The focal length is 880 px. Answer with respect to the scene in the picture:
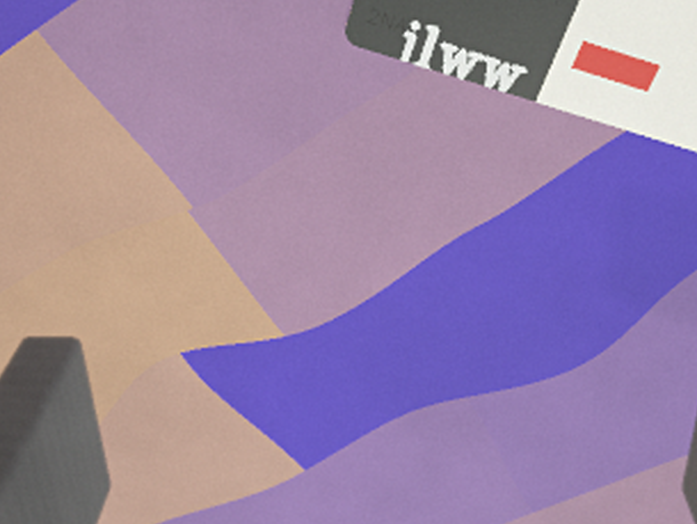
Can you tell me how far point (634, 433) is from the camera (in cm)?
23.0

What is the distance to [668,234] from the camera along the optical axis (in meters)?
0.198

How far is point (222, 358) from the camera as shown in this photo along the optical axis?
0.224 metres

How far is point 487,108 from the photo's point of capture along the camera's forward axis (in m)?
0.184

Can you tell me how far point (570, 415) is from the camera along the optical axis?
228mm

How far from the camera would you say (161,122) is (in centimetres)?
19.0

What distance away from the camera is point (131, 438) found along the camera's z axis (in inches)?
9.45

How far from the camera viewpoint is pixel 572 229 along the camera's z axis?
19.8cm

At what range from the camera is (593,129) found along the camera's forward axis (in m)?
0.185
